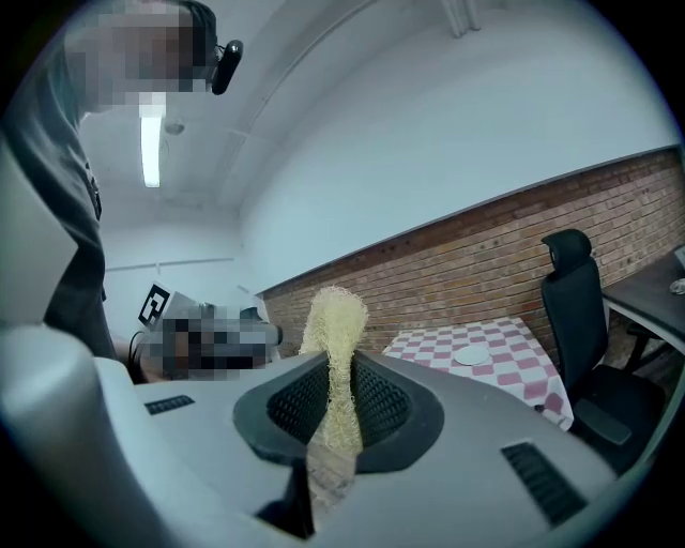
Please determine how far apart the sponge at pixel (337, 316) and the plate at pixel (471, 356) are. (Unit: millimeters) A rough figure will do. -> I get 795 mm.
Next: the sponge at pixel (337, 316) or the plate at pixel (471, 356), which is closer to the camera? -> Looks like the sponge.
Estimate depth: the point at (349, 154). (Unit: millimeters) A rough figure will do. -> Looks like 1112 mm.
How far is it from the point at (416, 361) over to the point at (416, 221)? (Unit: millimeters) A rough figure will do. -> Roughly 768 mm.
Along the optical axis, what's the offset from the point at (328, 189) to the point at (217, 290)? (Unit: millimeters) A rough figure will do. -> It's 931 mm deeper.
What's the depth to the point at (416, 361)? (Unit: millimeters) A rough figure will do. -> I'd say 686 mm.
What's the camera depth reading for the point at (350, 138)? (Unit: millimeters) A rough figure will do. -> It's about 1082 mm away.
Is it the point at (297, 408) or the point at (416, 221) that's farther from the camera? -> The more distant is the point at (416, 221).
